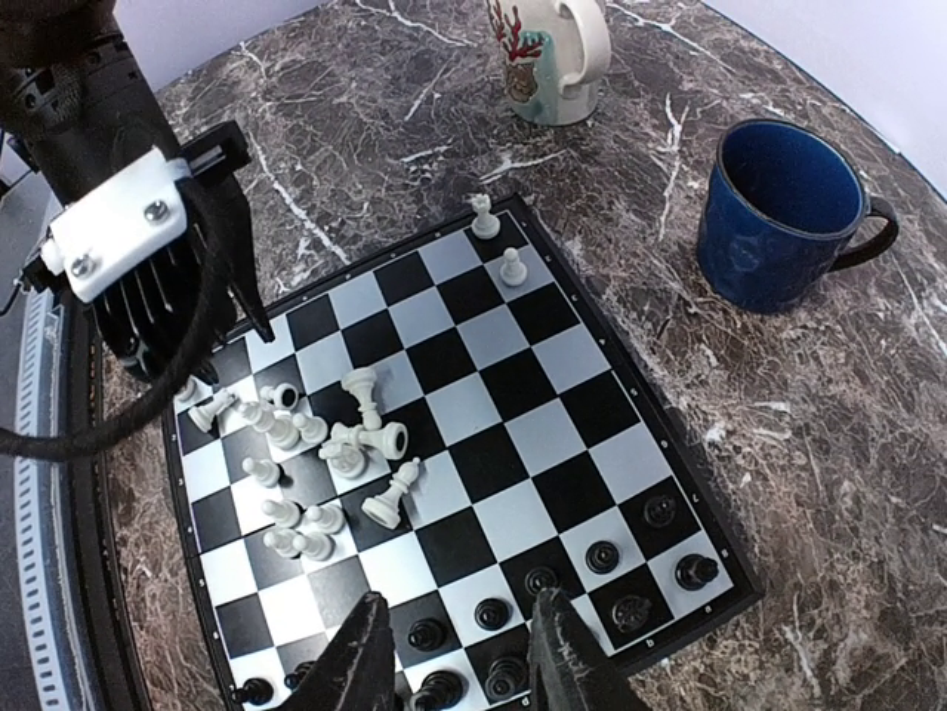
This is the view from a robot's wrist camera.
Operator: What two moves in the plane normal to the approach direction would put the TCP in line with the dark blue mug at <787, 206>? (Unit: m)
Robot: 0.205 metres right, 0.059 metres up
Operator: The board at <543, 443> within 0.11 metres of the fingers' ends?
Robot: no
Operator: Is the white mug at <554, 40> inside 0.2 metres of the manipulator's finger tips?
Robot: no
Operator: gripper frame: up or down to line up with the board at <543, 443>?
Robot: down
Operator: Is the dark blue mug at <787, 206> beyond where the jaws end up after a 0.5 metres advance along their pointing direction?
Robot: no
